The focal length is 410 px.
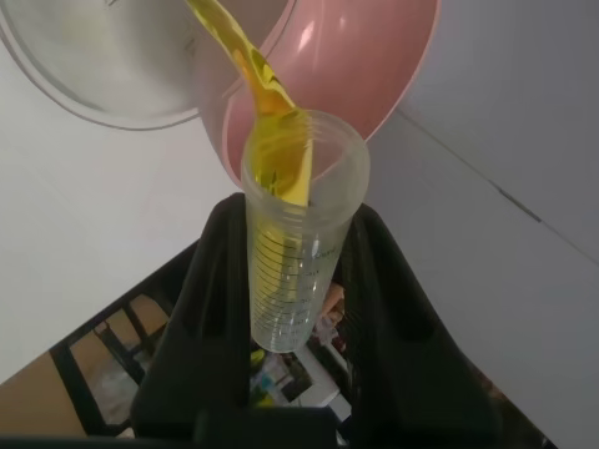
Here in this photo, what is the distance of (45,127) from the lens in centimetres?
20.0

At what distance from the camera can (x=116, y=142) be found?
23.9 centimetres

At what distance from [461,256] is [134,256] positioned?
35.9cm

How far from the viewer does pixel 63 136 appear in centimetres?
21.0

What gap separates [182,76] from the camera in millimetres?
238

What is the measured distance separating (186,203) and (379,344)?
27.7 cm

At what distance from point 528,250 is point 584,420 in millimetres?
196

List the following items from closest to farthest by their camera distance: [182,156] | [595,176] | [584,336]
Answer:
[182,156] → [595,176] → [584,336]

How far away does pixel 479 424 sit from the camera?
0.220 ft

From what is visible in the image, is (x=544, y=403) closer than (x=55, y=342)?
No

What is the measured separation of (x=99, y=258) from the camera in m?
0.305

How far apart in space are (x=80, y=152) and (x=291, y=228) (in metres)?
0.179

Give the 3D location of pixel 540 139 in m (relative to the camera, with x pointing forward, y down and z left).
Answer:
(0.327, -0.065, -0.183)

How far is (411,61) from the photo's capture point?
10.49 inches

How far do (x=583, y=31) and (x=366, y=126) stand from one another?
132mm

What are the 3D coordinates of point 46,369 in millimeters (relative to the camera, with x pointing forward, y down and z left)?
(912, 351, 609)

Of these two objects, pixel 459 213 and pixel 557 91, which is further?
pixel 459 213

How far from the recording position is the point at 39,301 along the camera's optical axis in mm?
292

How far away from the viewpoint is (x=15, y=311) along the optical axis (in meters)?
0.281

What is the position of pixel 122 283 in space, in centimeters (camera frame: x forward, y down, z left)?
(35.0, 5.3, 15.9)

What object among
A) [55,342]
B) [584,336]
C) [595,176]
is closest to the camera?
[595,176]

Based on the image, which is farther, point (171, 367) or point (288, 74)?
point (288, 74)

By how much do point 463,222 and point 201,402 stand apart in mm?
438
